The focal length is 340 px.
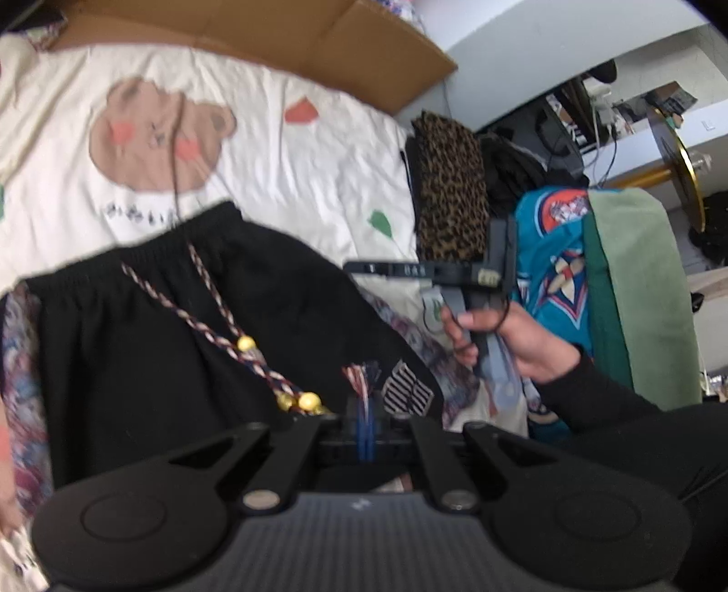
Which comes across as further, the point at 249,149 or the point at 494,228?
the point at 249,149

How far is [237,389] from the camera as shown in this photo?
319 mm

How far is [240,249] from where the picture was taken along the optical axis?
338mm

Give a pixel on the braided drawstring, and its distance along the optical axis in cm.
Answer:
[220,305], 31.9 cm

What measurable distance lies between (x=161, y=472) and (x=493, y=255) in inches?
13.96

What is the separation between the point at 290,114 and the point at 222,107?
12.5cm

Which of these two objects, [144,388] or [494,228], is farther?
[494,228]

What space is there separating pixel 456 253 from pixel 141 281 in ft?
1.696

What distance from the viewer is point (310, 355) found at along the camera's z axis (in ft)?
1.273

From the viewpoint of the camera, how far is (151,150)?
1.069 feet

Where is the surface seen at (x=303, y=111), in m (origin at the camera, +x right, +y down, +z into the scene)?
(-0.102, -0.362, 0.496)

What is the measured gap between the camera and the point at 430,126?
59.7cm

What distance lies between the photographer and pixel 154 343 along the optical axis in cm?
28.1

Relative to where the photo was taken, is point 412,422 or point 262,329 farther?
point 262,329

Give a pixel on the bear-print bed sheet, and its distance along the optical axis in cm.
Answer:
(291, 164), 46.1 cm

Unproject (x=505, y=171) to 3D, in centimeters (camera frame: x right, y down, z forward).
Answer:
(35.4, -36.6, 71.5)

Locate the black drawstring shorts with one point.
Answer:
(191, 328)

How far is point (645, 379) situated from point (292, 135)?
2.548 feet

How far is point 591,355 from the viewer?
0.593m

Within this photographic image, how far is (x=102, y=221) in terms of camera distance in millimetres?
282
